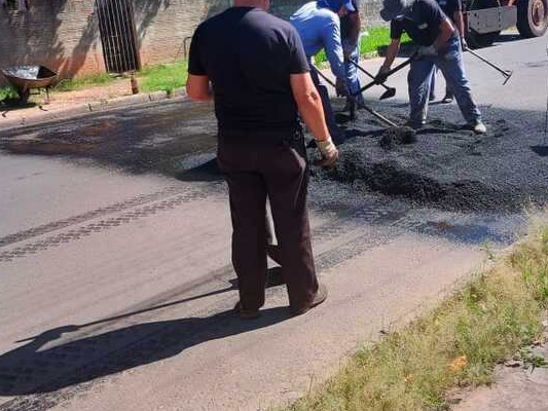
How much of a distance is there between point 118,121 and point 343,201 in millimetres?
5914

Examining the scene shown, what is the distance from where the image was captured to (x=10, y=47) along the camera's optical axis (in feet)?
46.7

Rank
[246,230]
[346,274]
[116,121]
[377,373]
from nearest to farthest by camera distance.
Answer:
[377,373] < [246,230] < [346,274] < [116,121]

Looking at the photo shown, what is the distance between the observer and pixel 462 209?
222 inches

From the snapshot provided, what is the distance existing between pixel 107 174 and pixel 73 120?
173 inches

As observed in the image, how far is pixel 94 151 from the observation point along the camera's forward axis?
893 cm

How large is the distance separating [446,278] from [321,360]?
1.21 metres

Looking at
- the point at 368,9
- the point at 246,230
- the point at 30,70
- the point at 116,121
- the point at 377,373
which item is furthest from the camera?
the point at 368,9

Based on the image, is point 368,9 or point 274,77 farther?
point 368,9

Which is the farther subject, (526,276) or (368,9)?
(368,9)

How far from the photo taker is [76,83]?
1490 centimetres

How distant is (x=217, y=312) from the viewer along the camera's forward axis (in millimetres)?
4264

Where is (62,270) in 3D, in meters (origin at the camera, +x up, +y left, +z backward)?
(-0.44, 1.44, -5.16)

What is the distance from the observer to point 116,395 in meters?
3.50

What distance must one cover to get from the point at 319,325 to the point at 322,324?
0.06ft

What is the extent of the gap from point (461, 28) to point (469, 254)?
15.3 ft

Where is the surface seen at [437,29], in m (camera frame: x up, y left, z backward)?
(1.90, -1.76, -7.58)

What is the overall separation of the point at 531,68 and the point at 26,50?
9669mm

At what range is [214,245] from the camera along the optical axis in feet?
17.6

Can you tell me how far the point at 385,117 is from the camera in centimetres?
845

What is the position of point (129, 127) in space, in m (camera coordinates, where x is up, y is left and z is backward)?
(1.11, 2.04, -10.39)

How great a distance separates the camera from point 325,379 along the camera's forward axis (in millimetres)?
3345

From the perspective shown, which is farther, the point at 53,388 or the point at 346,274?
the point at 346,274
